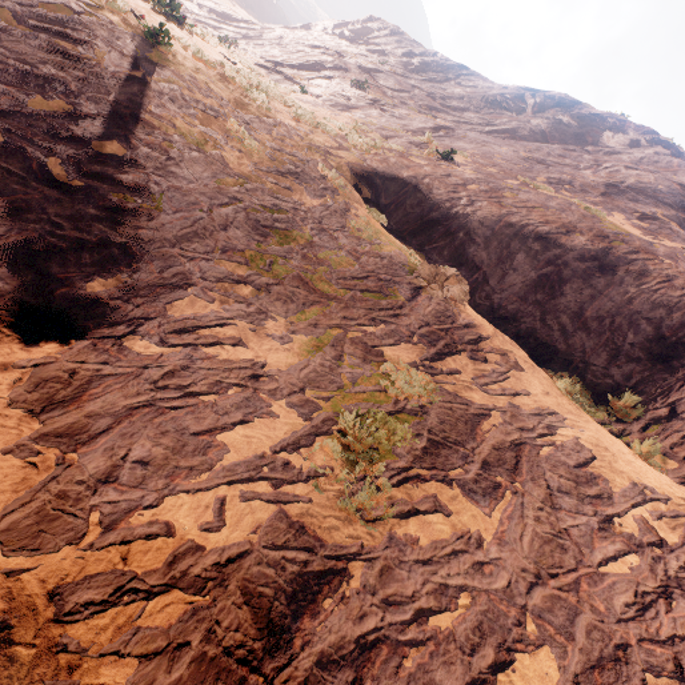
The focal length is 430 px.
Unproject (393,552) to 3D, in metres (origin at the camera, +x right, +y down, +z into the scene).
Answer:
(0.45, 1.92, 4.01)

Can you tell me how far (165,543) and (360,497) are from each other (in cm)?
181

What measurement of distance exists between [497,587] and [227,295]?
4.78 meters

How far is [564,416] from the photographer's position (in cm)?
672

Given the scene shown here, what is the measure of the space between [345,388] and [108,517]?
3081 millimetres

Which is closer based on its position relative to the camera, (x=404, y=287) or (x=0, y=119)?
(x=0, y=119)

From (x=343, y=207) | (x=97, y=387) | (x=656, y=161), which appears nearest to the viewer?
(x=97, y=387)

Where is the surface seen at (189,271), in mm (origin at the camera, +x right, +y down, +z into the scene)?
(-2250, -1048, 6054)

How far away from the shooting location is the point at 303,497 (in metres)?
4.10

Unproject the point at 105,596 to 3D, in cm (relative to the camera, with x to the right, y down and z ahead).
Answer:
(-169, 180, 295)

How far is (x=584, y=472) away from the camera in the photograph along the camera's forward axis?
567cm

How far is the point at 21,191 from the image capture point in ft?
17.6

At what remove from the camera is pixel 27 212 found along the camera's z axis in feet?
17.3

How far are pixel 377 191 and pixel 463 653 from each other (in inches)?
404

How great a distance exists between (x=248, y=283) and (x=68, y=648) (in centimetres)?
487

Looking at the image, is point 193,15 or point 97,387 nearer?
point 97,387

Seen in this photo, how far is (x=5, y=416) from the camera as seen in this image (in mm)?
3926

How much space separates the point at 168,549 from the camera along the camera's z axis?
332cm

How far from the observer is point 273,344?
582cm

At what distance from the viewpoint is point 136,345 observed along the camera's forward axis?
5015 mm

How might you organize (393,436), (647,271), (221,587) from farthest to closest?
(647,271) → (393,436) → (221,587)

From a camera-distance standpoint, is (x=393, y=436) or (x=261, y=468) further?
(x=393, y=436)

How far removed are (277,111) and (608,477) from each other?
10.5 meters
